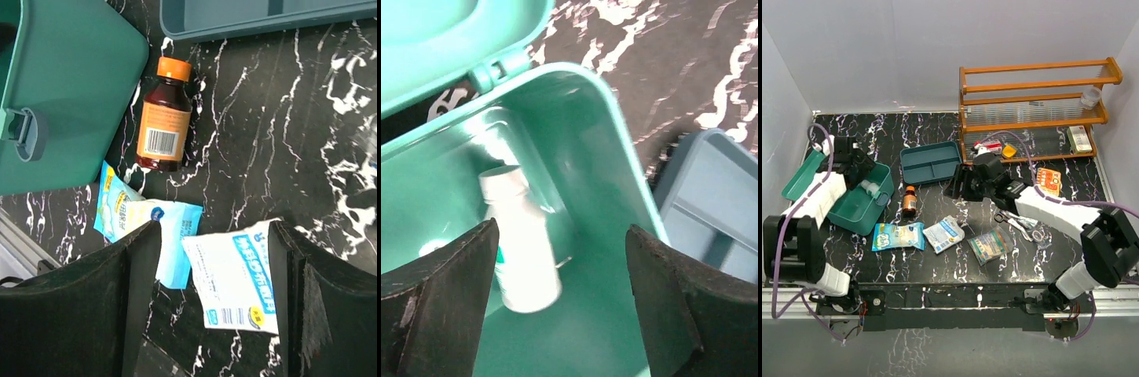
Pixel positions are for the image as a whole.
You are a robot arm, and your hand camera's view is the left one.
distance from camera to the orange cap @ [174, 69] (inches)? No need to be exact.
about 10 inches
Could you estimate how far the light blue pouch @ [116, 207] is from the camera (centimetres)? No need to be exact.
about 34 centimetres
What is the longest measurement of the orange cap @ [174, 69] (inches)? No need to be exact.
about 1 inch
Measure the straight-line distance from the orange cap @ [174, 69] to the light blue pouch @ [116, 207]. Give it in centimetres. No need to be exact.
about 16 centimetres
